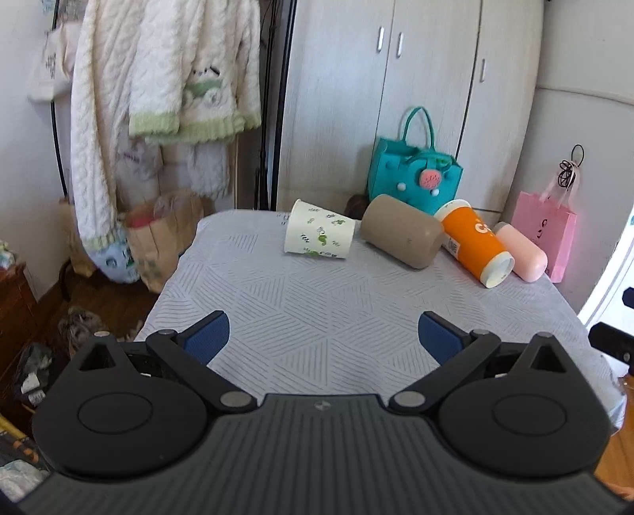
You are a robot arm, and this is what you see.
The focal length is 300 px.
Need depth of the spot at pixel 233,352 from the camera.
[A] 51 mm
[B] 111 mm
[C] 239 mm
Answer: C
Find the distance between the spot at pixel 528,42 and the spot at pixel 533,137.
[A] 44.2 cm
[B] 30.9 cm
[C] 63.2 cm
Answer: A
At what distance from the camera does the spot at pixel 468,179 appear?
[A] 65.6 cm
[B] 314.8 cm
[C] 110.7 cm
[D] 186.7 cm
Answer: C
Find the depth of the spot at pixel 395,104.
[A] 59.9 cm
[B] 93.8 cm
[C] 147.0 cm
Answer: B
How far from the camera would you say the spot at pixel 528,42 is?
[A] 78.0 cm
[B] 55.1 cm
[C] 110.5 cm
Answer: A
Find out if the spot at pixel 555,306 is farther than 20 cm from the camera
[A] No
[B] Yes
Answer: B
